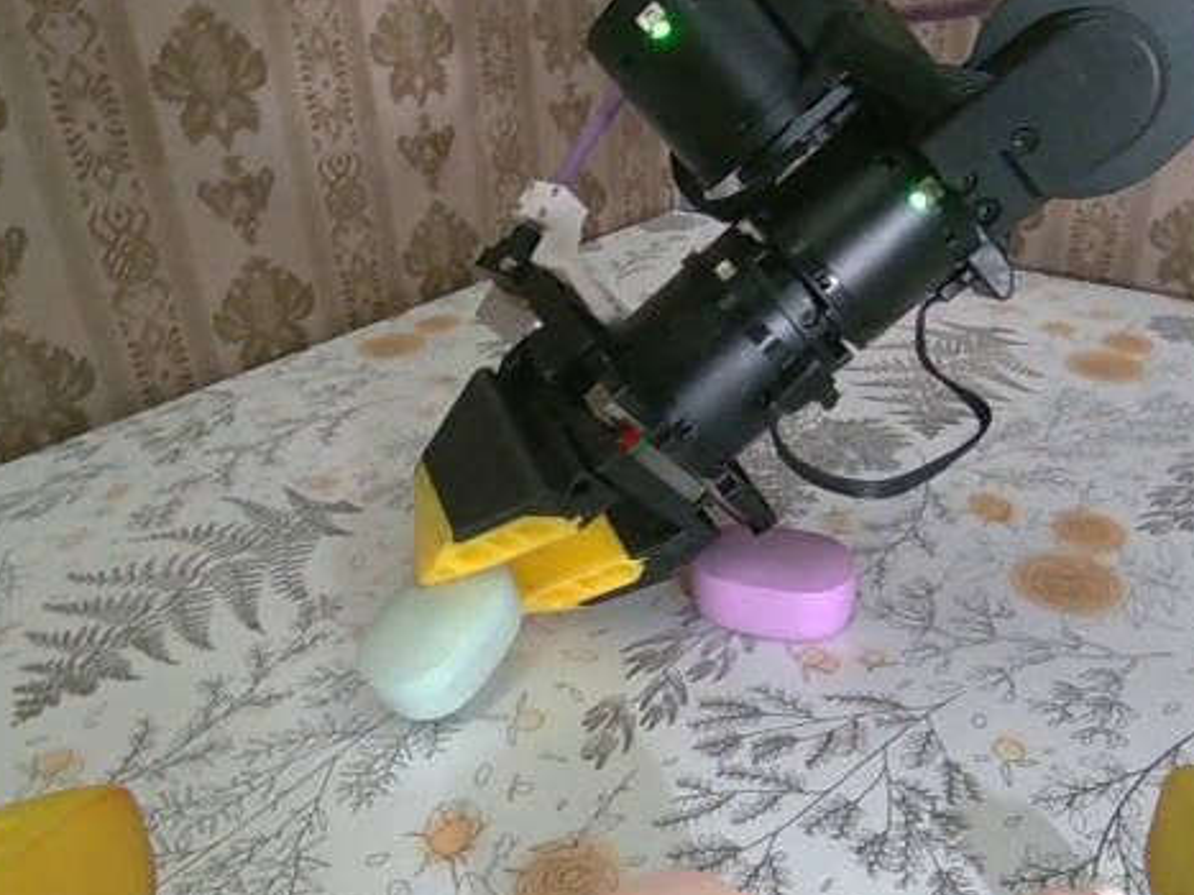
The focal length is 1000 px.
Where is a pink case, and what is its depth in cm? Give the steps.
Pixel: (781, 584)
Endpoints: (762, 635), (783, 527)
Apparent size = √((783 − 762)² + (635 − 527)²) = 110 px
True size ≈ 4.0 cm
Distance from the camera = focal length × true size ÷ apparent size = 1000 × 4.0 ÷ 110 = 36.4 cm
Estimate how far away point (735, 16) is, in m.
0.27
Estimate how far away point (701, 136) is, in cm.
28.3
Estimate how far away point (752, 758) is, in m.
0.30
